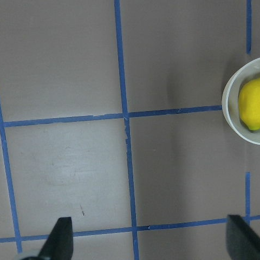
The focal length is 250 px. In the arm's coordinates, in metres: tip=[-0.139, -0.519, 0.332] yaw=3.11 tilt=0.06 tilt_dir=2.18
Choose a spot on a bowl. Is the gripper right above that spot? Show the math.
Bowl: pixel (235, 116)
Where the gripper would land: (128, 134)
Gap right in the picture ≈ 0.211 m
Gap up in the picture ≈ 0.035 m
Picture right, in the arm's axes = (cos(yaw), sin(yaw)) = (cos(3.11), sin(3.11)) = (-1.000, 0.032)
Picture up, in the arm's axes = (-sin(yaw), cos(yaw)) = (-0.032, -1.000)
Move = gap right × picture right + gap up × picture up = 0.211 × (-1.000, 0.032) + 0.035 × (-0.032, -1.000) = (-0.212, -0.028) m
Target = tip + move = (-0.139, -0.519) + (-0.212, -0.028) = (-0.351, -0.547) m
Distance to move = √((-0.212)² + (-0.028)²) = 0.214 m
Lined up (within 0.02 m)? 0.214 ≥ 0.02, so no
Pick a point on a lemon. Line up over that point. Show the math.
Lemon: pixel (258, 103)
Where the gripper would land: (128, 134)
Gap right in the picture ≈ 0.225 m
Gap up in the picture ≈ 0.061 m
Picture right, in the arm's axes = (cos(yaw), sin(yaw)) = (cos(3.11), sin(3.11)) = (-1.000, 0.032)
Picture up, in the arm's axes = (-sin(yaw), cos(yaw)) = (-0.032, -1.000)
Move = gap right × picture right + gap up × picture up = 0.225 × (-1.000, 0.032) + 0.061 × (-0.032, -1.000) = (-0.227, -0.054) m
Target = tip + move = (-0.139, -0.519) + (-0.227, -0.054) = (-0.366, -0.573) m
Distance to move = √((-0.227)² + (-0.054)²) = 0.233 m
Lined up before the move (within 0.02 m)? 0.233 ≥ 0.02, so no
